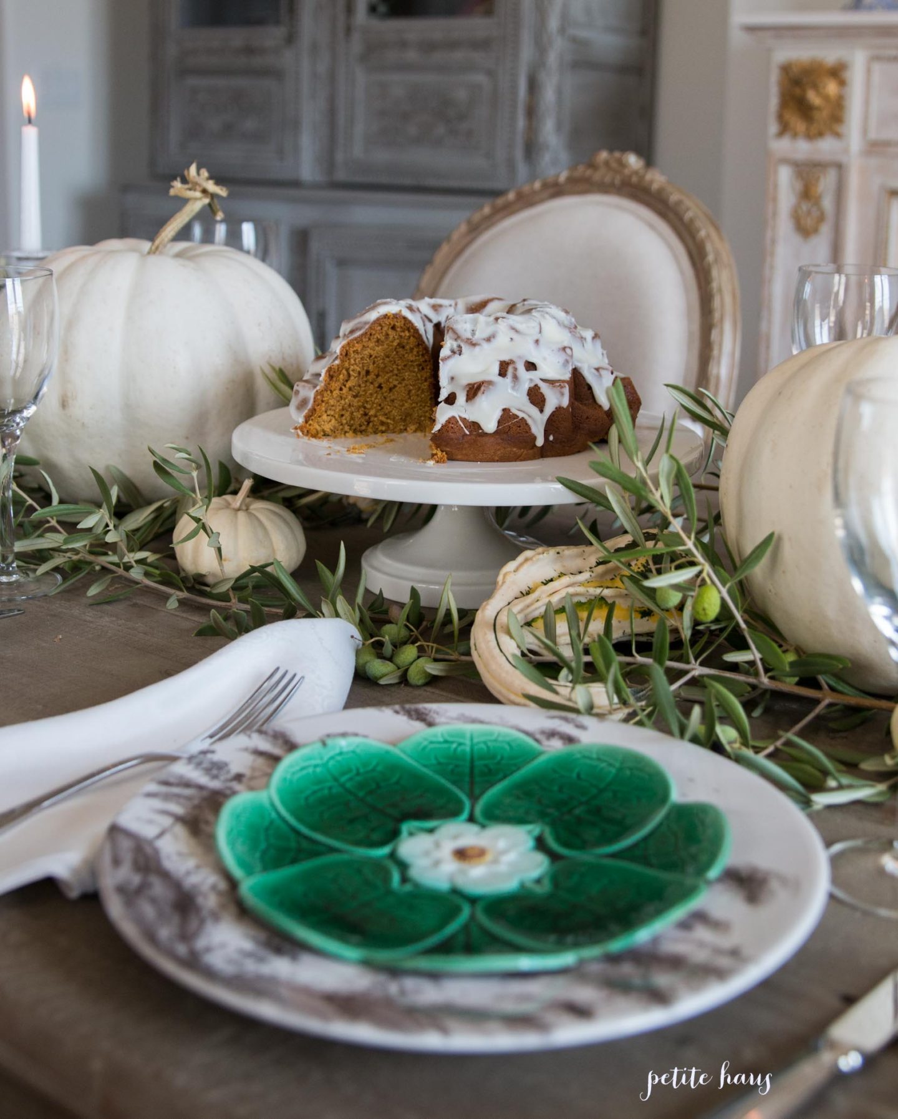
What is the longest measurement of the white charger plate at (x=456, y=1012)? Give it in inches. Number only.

11.0

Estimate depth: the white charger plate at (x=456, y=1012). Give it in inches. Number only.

27.6

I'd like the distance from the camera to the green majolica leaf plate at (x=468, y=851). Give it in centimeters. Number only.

77.6

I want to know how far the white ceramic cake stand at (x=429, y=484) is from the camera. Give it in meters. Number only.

1.057

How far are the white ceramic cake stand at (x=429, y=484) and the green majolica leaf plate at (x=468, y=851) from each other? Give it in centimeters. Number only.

32.5

